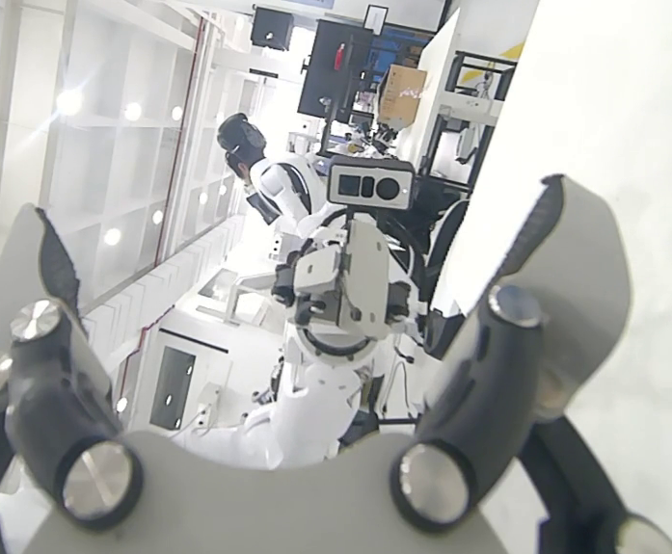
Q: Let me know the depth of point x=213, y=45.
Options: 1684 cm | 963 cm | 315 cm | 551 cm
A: 551 cm
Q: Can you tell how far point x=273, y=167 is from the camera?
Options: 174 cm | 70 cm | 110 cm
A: 174 cm
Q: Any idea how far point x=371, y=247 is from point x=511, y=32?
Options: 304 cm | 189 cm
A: 304 cm
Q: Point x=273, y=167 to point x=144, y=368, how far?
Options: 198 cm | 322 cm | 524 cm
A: 524 cm
